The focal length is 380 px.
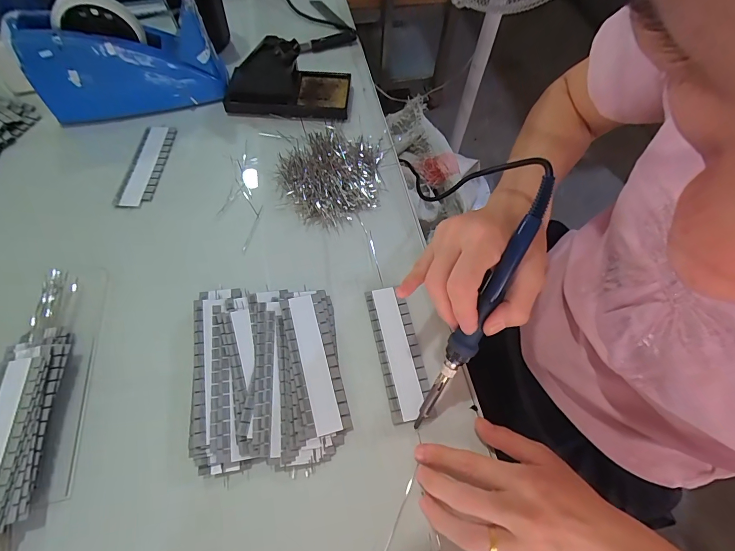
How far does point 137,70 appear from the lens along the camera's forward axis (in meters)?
0.45

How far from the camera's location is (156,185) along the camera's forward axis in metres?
0.44

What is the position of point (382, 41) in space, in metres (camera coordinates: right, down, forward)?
(0.061, -0.977, 1.586)

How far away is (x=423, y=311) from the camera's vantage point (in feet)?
1.22

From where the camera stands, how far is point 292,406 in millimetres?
315

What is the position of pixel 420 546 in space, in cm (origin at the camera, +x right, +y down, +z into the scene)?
(3.9, 20.0, 28.1)

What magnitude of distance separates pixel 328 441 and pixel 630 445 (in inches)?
11.71

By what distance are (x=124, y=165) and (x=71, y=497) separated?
1.132 feet

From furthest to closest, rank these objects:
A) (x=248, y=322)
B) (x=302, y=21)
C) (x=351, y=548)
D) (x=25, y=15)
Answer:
(x=302, y=21) → (x=25, y=15) → (x=248, y=322) → (x=351, y=548)

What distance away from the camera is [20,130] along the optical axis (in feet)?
1.51

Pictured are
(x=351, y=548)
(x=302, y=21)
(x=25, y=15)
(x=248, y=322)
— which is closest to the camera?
(x=351, y=548)

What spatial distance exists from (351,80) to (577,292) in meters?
0.41

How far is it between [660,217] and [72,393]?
0.48m

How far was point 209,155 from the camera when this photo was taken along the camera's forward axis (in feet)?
1.52

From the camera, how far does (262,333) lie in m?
0.35

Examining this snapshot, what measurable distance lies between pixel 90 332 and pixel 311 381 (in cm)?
21.2

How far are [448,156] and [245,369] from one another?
2.646 feet

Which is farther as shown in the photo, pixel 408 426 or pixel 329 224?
pixel 329 224

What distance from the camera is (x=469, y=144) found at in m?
1.69

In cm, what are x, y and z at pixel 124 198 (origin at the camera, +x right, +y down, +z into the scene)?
(-27.1, -8.6, 42.4)

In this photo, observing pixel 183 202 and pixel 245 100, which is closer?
pixel 183 202

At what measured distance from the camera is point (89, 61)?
16.79 inches

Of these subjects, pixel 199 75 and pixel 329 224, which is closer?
pixel 329 224
